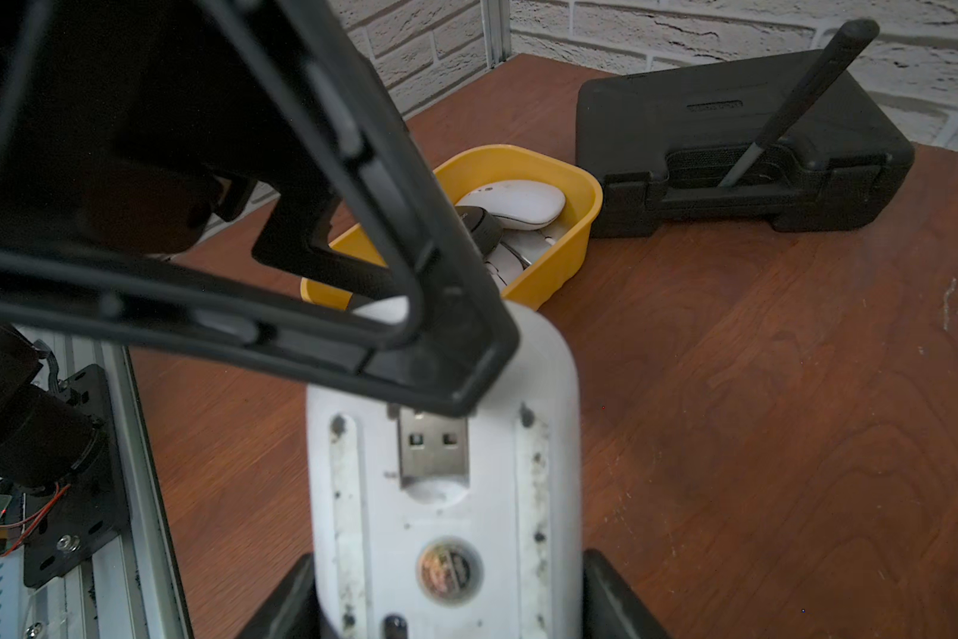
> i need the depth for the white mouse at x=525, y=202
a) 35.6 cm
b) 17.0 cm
a
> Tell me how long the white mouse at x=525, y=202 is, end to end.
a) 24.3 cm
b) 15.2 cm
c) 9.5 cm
c
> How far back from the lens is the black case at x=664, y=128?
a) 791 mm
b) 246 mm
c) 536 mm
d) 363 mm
d
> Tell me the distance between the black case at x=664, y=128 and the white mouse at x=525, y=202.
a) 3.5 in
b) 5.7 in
b
